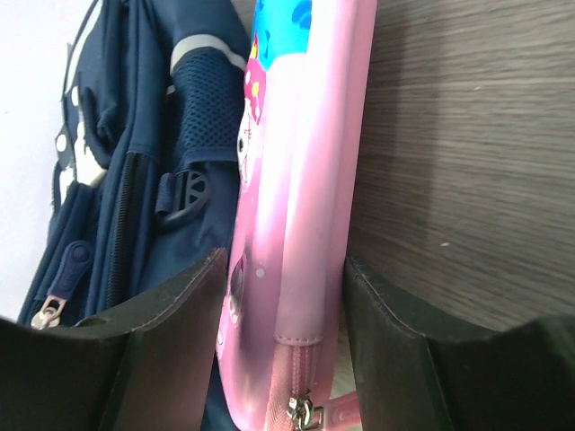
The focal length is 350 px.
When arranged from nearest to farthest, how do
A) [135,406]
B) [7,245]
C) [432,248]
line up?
[135,406], [432,248], [7,245]

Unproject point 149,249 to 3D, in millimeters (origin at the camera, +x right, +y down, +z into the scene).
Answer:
(-77, 19, 194)

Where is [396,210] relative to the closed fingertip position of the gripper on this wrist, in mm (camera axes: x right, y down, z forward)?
(54, -20, 16)

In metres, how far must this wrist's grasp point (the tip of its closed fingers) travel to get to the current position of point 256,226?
0.023

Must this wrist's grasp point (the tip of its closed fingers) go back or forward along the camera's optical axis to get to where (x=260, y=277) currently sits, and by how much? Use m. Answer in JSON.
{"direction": "back", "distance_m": 0.021}

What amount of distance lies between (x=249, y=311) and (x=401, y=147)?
10.2 centimetres

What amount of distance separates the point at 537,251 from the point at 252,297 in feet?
0.332

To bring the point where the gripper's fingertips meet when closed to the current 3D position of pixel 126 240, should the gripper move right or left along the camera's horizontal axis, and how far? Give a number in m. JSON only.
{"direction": "left", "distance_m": 0.084}

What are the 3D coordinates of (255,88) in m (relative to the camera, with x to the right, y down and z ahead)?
(-0.014, -0.055, 0.153)

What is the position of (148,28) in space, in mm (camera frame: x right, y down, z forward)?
(-90, -121, 225)

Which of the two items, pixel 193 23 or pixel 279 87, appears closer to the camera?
pixel 279 87

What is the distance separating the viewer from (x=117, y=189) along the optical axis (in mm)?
195

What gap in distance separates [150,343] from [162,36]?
219 millimetres

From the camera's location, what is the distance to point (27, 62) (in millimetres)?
602

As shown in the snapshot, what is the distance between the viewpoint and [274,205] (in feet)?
0.420

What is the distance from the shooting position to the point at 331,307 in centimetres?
12.8

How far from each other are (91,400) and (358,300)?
0.254ft

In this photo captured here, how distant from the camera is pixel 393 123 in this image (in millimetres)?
171

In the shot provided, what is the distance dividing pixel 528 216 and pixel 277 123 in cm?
9.6

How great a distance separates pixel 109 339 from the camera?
0.174 ft

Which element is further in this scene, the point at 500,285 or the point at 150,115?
the point at 150,115

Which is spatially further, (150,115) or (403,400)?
(150,115)

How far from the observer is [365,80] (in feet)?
0.435

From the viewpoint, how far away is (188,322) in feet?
0.311

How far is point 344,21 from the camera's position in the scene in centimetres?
12.2

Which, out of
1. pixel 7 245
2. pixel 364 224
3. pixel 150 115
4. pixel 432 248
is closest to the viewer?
pixel 432 248

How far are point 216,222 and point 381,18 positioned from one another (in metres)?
0.137
